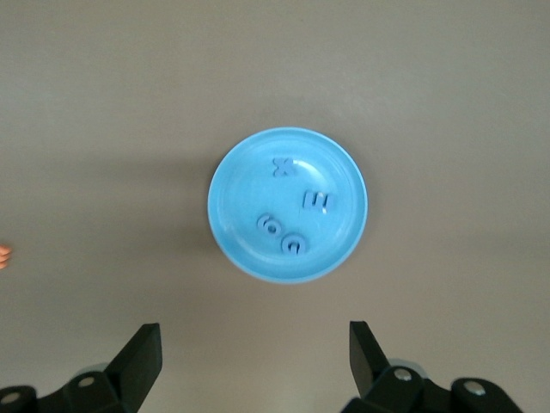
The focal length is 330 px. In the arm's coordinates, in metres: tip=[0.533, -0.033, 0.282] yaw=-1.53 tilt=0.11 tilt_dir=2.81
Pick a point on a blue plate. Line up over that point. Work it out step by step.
Blue plate: pixel (289, 202)
Where the gripper would land: (274, 207)
Gap right in the picture ≈ 0.018 m
Gap up in the picture ≈ 0.006 m
Picture right, in the arm's axes = (cos(yaw), sin(yaw)) = (cos(-1.53), sin(-1.53)) = (0.041, -0.999)
Picture up, in the arm's axes = (-sin(yaw), cos(yaw)) = (0.999, 0.041)
Move = gap right × picture right + gap up × picture up = 0.018 × (0.041, -0.999) + 0.006 × (0.999, 0.041) = (0.007, -0.018) m
Target = tip + move = (0.533, -0.033) + (0.007, -0.018) = (0.540, -0.051) m
Distance to move = √(0.007² + (-0.018)²) = 0.019 m
Lined up before the move (within 0.02 m)? 0.019 < 0.02, so yes
